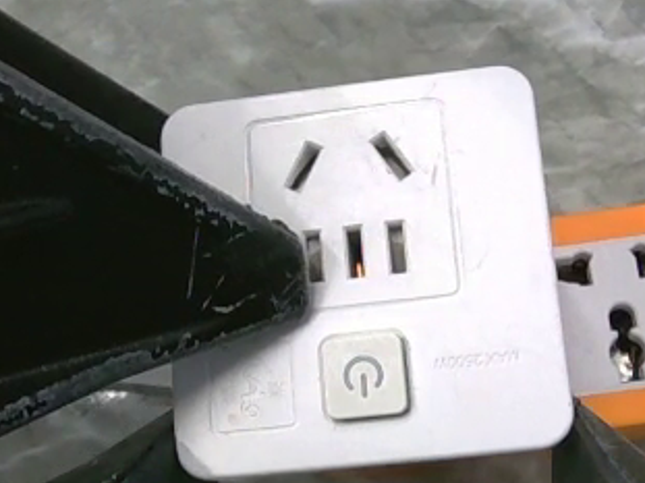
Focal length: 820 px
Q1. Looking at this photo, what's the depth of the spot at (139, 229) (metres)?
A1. I'd estimate 0.107m.

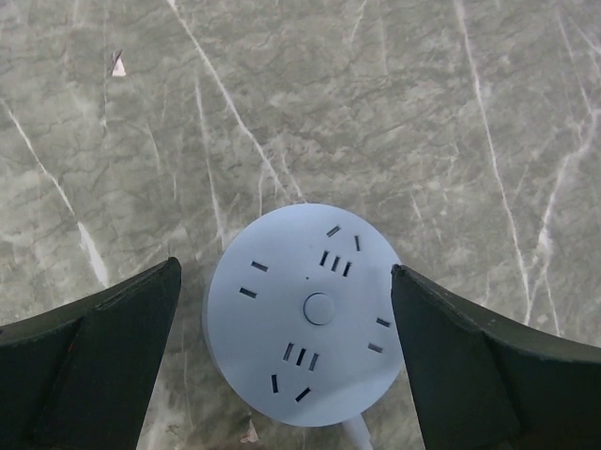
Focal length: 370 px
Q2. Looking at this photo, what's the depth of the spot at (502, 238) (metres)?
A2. I'd estimate 0.248m.

